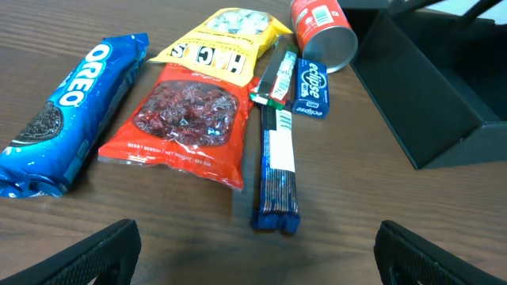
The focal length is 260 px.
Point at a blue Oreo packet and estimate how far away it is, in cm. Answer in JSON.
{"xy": [43, 157], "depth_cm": 16.8}
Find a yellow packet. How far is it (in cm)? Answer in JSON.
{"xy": [219, 50], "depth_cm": 27.8}
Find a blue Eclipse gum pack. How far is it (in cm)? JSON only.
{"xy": [310, 105], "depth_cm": 27.8}
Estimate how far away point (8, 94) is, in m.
0.234
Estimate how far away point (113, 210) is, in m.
0.194
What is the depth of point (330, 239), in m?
0.214
